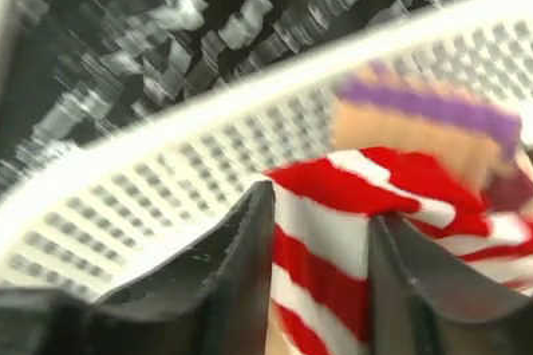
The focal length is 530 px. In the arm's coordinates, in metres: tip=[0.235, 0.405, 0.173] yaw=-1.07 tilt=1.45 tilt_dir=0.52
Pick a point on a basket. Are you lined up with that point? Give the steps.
Basket: pixel (288, 115)
Where the gripper would land if it went straight down: (313, 200)
Gap right in the picture ≈ -0.025 m
Gap up in the picture ≈ 0.089 m
Picture right, in the arm's axes = (cos(yaw), sin(yaw)) = (cos(-1.07), sin(-1.07)) = (0.480, -0.877)
Picture up, in the arm's axes = (-sin(yaw), cos(yaw)) = (0.877, 0.480)
Move = gap right × picture right + gap up × picture up = -0.025 × (0.480, -0.877) + 0.089 × (0.877, 0.480) = (0.066, 0.065) m
Goal = tip + move = (0.235, 0.405) + (0.066, 0.065) = (0.301, 0.470) m
Length of the move = √(0.066² + 0.065²) = 0.093 m
Lined up (within 0.02 m)? 0.093 ≥ 0.02, so no
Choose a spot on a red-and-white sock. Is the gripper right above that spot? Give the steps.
Red-and-white sock: pixel (402, 186)
Where the gripper would land if it went straight down: (313, 200)
Gap right in the picture ≈ 0.025 m
Gap up in the picture ≈ -0.005 m (measured parallel to the ground, though from here the point appears above the landing spot)
Picture right, in the arm's axes = (cos(yaw), sin(yaw)) = (cos(-1.07), sin(-1.07)) = (0.480, -0.877)
Picture up, in the arm's axes = (-sin(yaw), cos(yaw)) = (0.877, 0.480)
Move = gap right × picture right + gap up × picture up = 0.025 × (0.480, -0.877) + (-0.005) × (0.877, 0.480) = (0.008, -0.024) m
Goal = tip + move = (0.235, 0.405) + (0.008, -0.024) = (0.243, 0.381) m
Length of the move = √(0.008² + (-0.024)²) = 0.025 m
Lined up (within 0.02 m)? 0.025 ≥ 0.02, so no
